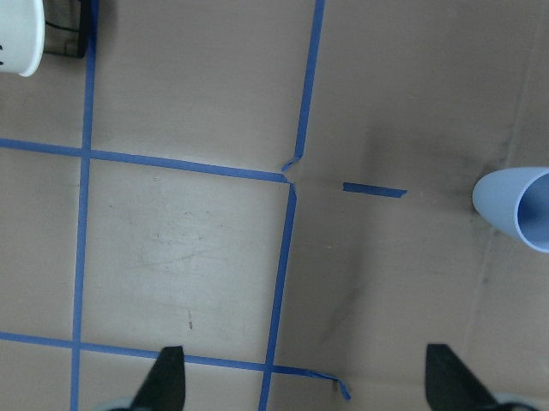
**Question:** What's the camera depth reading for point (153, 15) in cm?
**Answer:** 42.7 centimetres, roughly.

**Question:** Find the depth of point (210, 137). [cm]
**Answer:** Looks like 45.0 centimetres.

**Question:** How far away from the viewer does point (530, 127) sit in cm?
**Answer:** About 44.7 centimetres.

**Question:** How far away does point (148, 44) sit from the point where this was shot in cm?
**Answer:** 43.2 centimetres.

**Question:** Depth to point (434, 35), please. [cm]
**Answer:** 43.0 centimetres or so.

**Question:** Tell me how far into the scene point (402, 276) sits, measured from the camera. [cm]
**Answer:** The depth is 47.8 centimetres.

